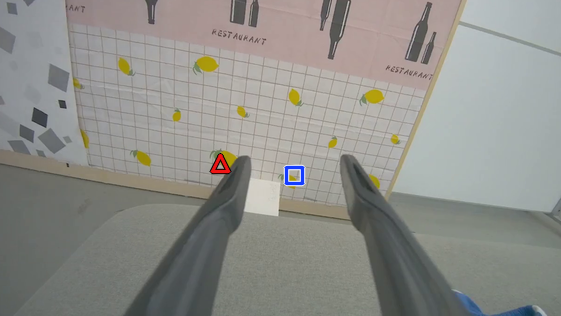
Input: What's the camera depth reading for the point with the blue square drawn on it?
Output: 928 mm
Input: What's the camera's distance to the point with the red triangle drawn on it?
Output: 909 mm
